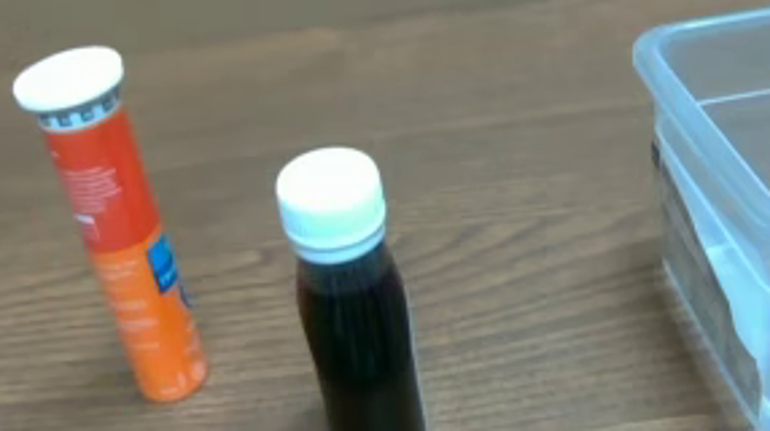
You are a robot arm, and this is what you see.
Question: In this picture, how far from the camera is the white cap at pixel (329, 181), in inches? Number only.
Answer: 9.6

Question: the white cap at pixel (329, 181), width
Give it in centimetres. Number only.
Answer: 2.8

